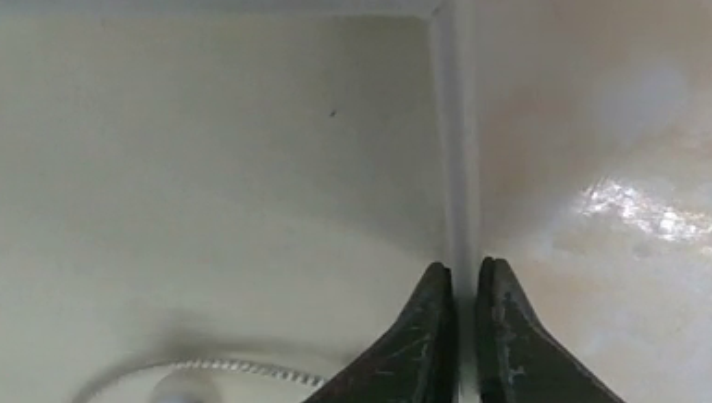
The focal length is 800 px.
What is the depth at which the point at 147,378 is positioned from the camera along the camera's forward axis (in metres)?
0.20

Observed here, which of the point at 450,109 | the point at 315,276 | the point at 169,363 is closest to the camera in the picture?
the point at 450,109

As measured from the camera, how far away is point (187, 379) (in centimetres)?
19.6

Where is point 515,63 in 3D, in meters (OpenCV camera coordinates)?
(0.026, -0.022, 0.127)

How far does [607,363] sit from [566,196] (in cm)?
4.5

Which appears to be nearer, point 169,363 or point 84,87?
point 84,87

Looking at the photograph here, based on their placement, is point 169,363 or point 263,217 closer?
point 263,217

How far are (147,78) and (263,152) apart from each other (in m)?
0.02

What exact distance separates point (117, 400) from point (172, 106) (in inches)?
3.84

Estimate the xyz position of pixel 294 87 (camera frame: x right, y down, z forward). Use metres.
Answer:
(-0.010, -0.019, 0.135)

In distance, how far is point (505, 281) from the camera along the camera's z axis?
126 mm

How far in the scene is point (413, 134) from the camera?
135 mm

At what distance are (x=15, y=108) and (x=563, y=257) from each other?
104 millimetres

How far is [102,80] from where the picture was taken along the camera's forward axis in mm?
145

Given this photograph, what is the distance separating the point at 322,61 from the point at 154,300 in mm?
79

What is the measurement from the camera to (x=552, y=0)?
11.8 centimetres

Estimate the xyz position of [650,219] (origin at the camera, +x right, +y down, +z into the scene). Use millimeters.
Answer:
(53, 3, 138)

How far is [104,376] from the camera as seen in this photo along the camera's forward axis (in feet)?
0.68

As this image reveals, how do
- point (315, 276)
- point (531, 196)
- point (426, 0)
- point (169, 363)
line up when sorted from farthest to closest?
point (169, 363)
point (315, 276)
point (531, 196)
point (426, 0)

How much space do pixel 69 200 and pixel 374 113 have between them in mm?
69

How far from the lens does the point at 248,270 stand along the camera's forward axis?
17.0 centimetres

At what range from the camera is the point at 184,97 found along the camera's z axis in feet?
0.47

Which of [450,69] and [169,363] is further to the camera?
[169,363]
